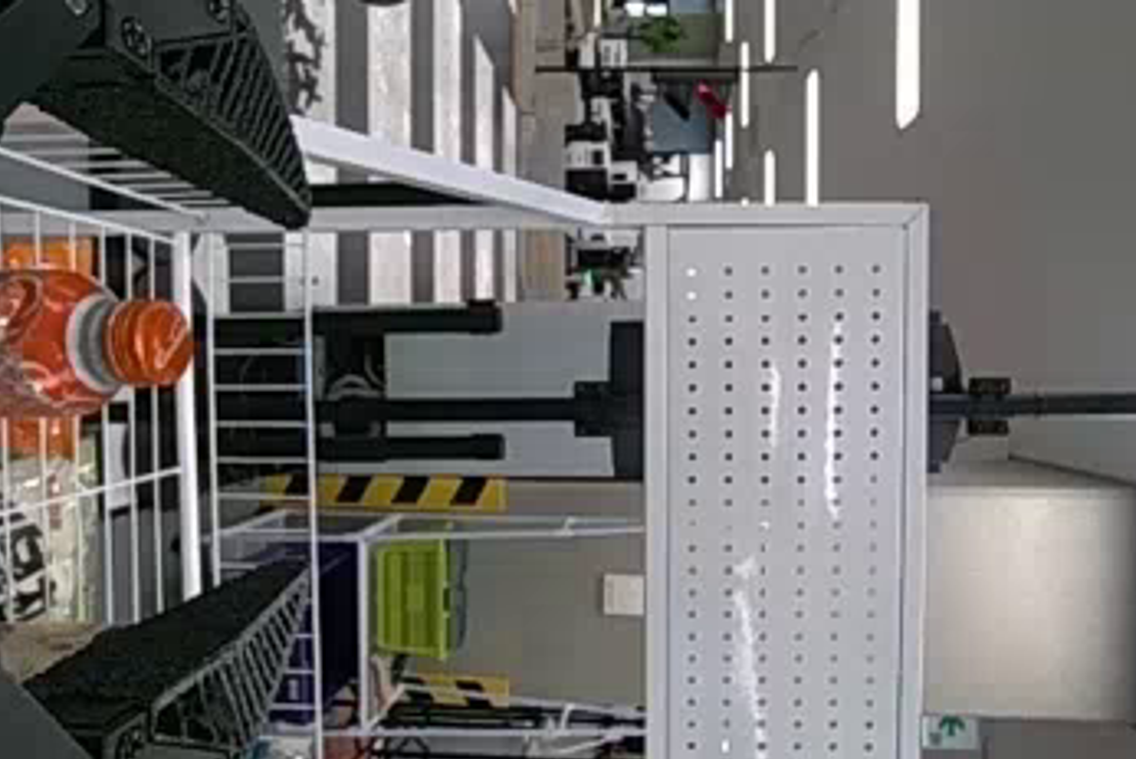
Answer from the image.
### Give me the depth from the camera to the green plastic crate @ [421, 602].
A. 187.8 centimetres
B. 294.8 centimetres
A. 187.8 centimetres

